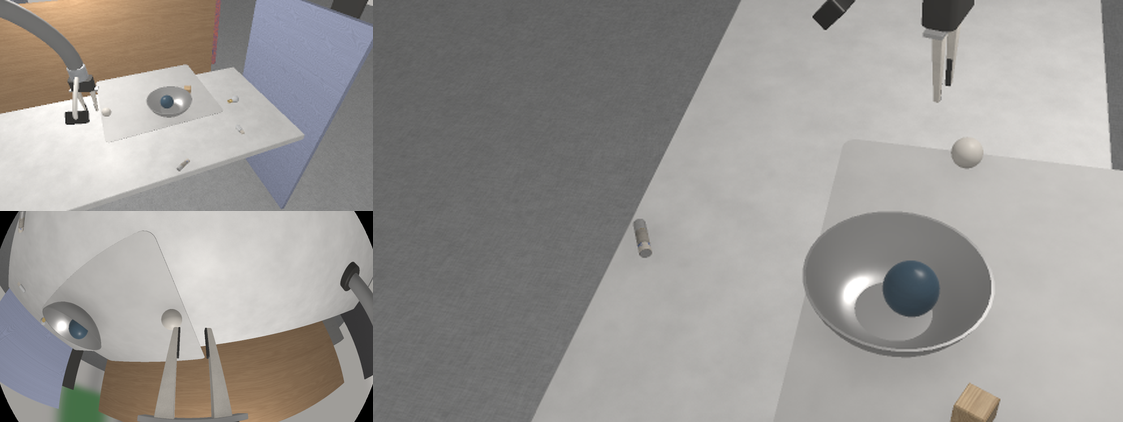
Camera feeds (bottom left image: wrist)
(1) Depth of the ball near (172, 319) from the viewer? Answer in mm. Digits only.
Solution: 201
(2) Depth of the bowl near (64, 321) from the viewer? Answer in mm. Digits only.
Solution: 230
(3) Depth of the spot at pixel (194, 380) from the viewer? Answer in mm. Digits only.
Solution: 550
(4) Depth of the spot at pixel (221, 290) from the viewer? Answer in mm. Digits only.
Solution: 192
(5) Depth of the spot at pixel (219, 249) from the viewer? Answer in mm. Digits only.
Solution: 138
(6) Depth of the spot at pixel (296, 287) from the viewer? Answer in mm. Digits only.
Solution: 171
